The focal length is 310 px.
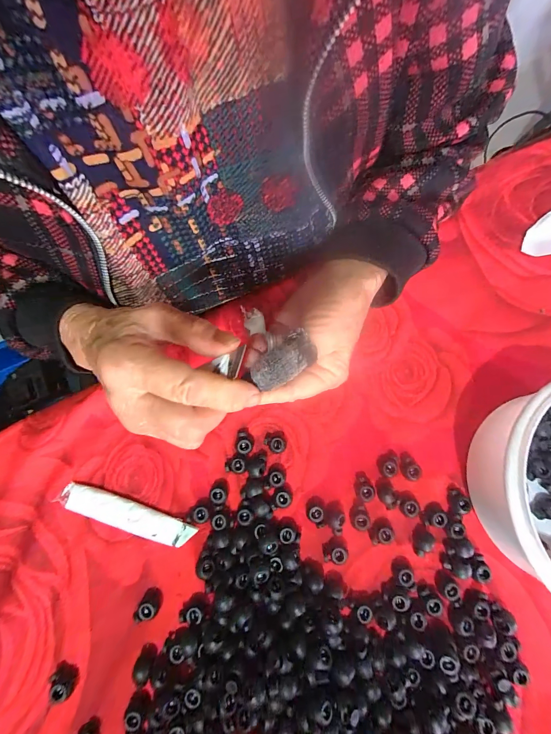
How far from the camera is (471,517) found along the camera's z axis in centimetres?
25.2

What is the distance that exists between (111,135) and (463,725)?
1.384 ft

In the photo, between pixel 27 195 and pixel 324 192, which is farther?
pixel 324 192

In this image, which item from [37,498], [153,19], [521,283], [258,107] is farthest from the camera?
[521,283]

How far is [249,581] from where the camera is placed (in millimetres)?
232

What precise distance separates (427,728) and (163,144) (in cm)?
39.0

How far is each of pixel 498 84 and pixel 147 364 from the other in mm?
320

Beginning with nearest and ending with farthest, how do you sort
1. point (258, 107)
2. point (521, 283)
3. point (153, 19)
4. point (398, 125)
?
point (153, 19) → point (258, 107) → point (398, 125) → point (521, 283)

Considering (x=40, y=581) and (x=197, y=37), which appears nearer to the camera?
(x=197, y=37)

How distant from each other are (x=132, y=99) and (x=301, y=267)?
16.0cm

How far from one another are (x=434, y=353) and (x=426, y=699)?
26.0 cm

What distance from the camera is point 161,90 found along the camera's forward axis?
13.4cm

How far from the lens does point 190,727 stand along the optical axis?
210mm

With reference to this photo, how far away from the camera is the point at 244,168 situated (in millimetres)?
182

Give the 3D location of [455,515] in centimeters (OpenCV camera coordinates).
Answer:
(14.6, 12.1, 24.7)

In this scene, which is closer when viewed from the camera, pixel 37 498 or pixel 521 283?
pixel 37 498

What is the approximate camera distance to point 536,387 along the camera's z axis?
264 mm

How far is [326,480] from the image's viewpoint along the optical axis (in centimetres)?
26.3

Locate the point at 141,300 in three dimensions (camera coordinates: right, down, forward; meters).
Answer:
(-0.102, -0.051, 0.232)

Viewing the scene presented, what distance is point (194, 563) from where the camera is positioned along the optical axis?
242 mm

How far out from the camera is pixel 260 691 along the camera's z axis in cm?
19.9

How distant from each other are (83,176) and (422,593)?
35.3cm

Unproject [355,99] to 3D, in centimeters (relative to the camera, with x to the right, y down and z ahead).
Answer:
(4.5, -15.1, 17.2)
